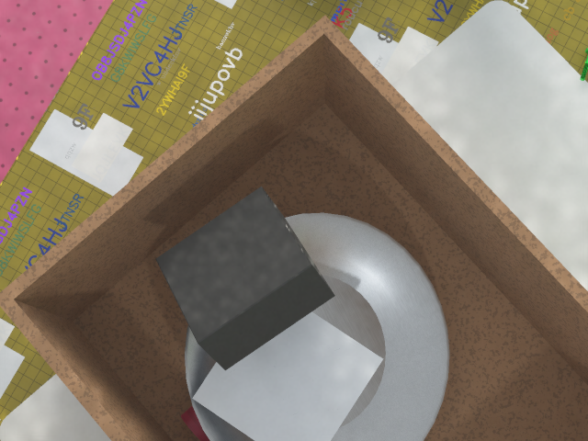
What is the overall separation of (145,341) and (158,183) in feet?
0.605

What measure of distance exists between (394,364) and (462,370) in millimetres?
60

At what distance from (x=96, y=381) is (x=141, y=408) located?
95 mm

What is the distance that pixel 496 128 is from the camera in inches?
35.31

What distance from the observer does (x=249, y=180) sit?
35.13 inches

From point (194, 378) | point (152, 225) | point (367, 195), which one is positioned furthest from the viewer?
point (367, 195)

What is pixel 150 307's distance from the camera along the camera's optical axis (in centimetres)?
87.5

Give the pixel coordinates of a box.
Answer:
[243,279]

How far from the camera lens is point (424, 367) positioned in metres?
0.837

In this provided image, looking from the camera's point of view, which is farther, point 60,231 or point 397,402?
point 60,231

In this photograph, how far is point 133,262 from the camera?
2.836 ft

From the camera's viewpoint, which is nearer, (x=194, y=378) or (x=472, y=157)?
(x=194, y=378)

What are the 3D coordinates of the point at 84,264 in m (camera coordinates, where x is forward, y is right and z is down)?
(0.765, -0.152, 0.032)

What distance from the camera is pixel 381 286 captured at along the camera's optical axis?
2.753ft

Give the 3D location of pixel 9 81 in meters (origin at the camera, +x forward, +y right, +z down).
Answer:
(1.683, -0.453, -0.222)

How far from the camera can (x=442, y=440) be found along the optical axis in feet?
2.782

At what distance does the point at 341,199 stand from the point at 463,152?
111 mm

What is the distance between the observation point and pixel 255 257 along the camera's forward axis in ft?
2.331
